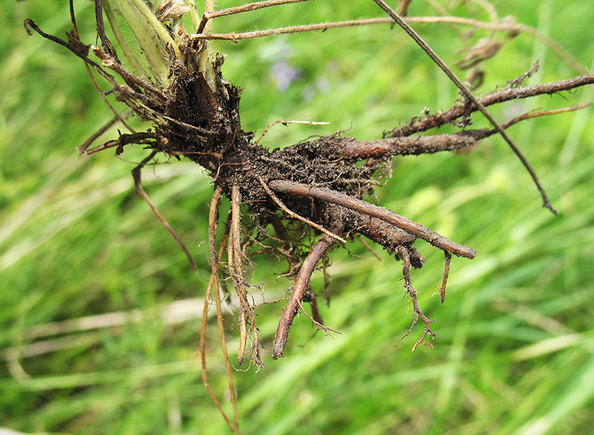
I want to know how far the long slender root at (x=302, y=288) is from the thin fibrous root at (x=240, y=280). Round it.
about 2 centimetres

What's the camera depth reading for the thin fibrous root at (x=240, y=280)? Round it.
about 14 centimetres

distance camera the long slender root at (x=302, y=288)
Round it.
about 14 centimetres

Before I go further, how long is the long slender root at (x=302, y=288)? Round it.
about 4 centimetres

